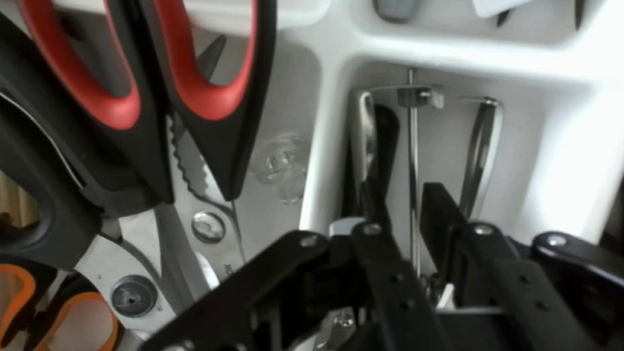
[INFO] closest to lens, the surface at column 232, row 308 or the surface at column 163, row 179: the surface at column 232, row 308
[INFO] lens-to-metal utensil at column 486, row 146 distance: 177 mm
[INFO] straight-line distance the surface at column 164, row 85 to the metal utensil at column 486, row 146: 128 mm
